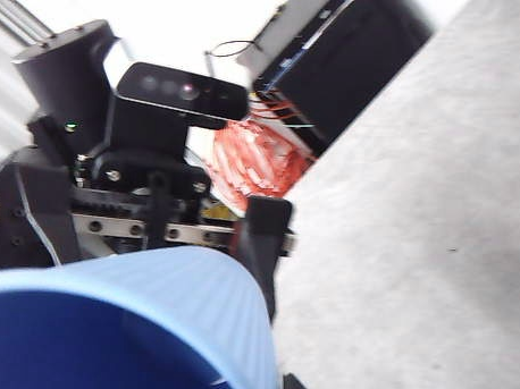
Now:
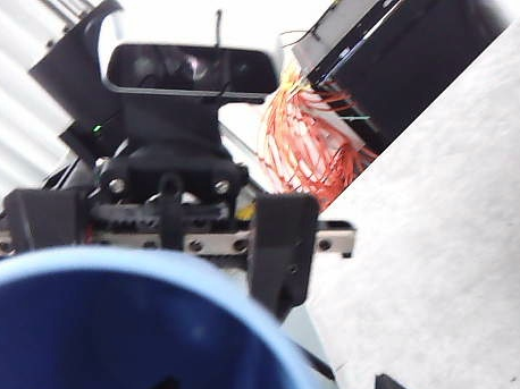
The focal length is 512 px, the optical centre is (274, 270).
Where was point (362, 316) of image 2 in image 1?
[302, 316]
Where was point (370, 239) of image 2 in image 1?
[309, 241]
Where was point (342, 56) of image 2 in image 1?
[284, 65]
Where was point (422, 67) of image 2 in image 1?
[361, 77]
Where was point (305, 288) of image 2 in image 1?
moved
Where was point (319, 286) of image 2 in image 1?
hidden
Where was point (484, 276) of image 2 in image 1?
[410, 272]
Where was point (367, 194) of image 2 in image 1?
[306, 199]
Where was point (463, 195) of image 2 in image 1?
[392, 198]
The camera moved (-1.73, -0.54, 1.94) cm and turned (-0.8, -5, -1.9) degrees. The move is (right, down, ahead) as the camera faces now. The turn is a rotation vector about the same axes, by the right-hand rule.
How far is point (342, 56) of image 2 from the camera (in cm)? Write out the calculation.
Same point in image 1: (284, 65)
Lens distortion: small
Corrected for the turn = (284, 65) rotated by (0.8, 5, 1.9) degrees = (336, 57)
Parallax in x = 336 - 342 = -6 px, too small to triangulate
Depth by eye ≈ 153.9 cm
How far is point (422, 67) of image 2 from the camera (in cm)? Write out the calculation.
Same point in image 1: (361, 77)
Lens distortion: small
Corrected for the turn = (361, 77) rotated by (0.8, 5, 1.9) degrees = (415, 69)
Parallax in x = 415 - 422 = -7 px, too small to triangulate
Depth by eye ≈ 158.7 cm
